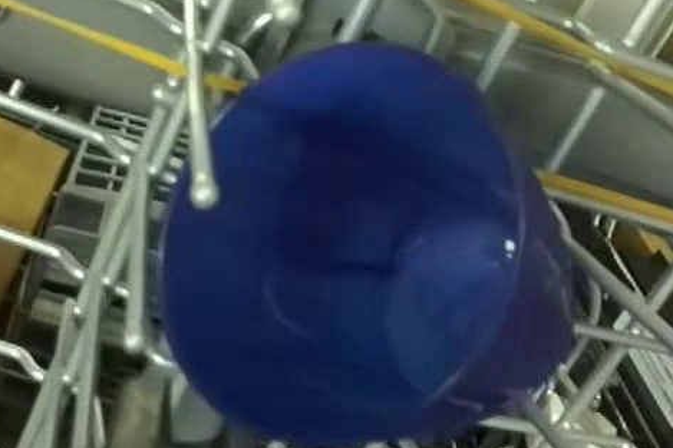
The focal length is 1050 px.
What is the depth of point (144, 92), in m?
0.26
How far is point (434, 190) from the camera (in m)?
0.21
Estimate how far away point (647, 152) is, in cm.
26.8
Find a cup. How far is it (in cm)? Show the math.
Position in the image: (366, 252)
Opposite edges: (265, 72), (440, 442)
Size in pixels = √((440 - 265)² + (442 - 72)²) = 409 px
Physical size ≈ 8.0 cm
Distance = focal length · physical size / size in pixels = 1050 · 8.0 / 409 = 20.5 cm
